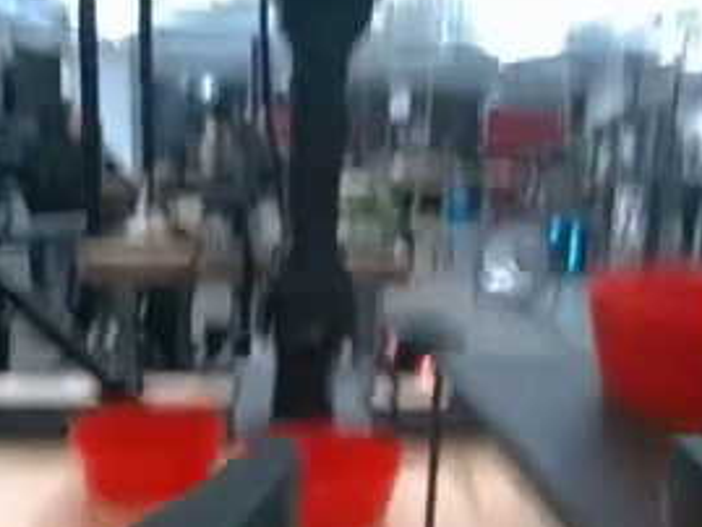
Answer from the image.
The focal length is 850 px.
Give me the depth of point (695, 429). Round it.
~36 cm
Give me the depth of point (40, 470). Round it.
~73 cm
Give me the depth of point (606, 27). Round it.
~388 cm
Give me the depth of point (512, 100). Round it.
~412 cm
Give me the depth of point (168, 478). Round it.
~66 cm
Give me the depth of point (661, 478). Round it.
~30 cm
